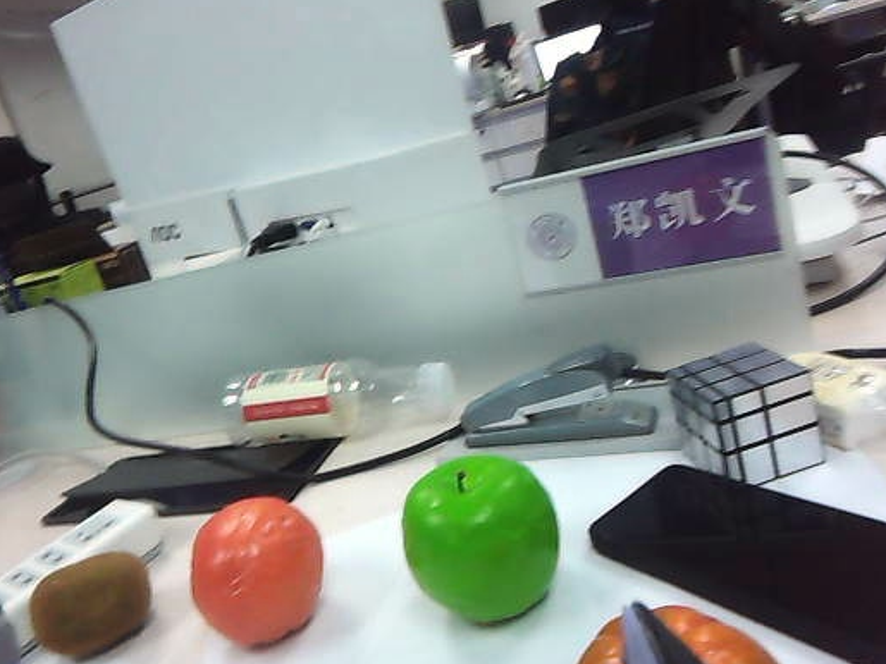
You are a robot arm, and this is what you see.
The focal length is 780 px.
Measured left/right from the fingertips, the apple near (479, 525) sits 4.8 cm to the right.
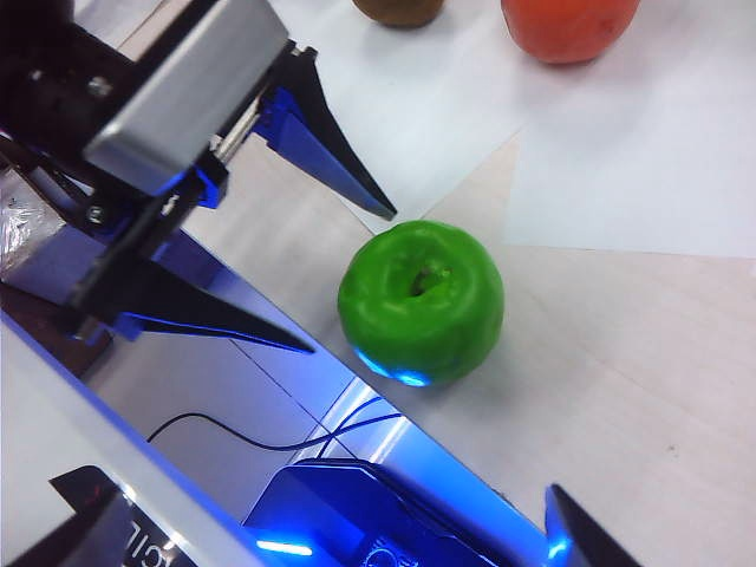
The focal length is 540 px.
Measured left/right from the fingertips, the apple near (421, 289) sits 2.3 cm to the right.
